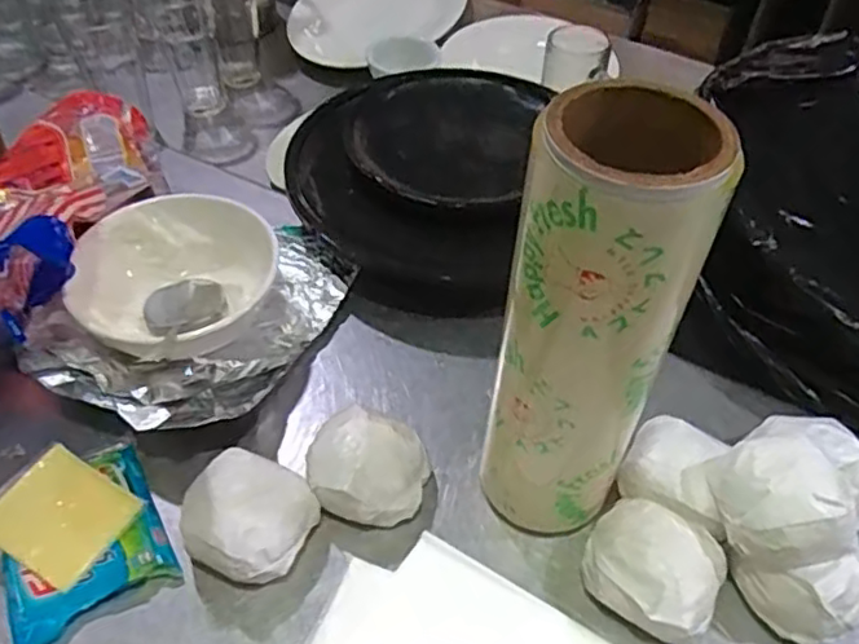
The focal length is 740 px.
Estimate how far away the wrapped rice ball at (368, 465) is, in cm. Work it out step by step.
Opposite edges: (306, 467), (431, 467)
True size ≈ 9.2 cm
Size in pixels = 431 - 306 = 125 px
Depth = focal length × true size / size in pixels = 740 × 9.2 / 125 = 54.5 cm
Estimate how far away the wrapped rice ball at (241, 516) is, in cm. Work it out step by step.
Opposite edges: (190, 485), (302, 547)
True size ≈ 9.0 cm
Size in pixels = √((302 - 190)² + (547 - 485)²) = 128 px
Depth = focal length × true size / size in pixels = 740 × 9.0 / 128 = 52.0 cm
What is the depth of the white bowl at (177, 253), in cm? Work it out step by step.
Opposite edges: (62, 287), (271, 287)
True size ≈ 17.7 cm
Size in pixels = 271 - 62 = 209 px
Depth = focal length × true size / size in pixels = 740 × 17.7 / 209 = 62.7 cm
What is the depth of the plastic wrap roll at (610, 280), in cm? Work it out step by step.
Opposite edges: (668, 86), (491, 507)
True size ≈ 27.8 cm
Size in pixels = √((668 - 491)² + (507 - 86)²) = 457 px
Depth = focal length × true size / size in pixels = 740 × 27.8 / 457 = 45.0 cm
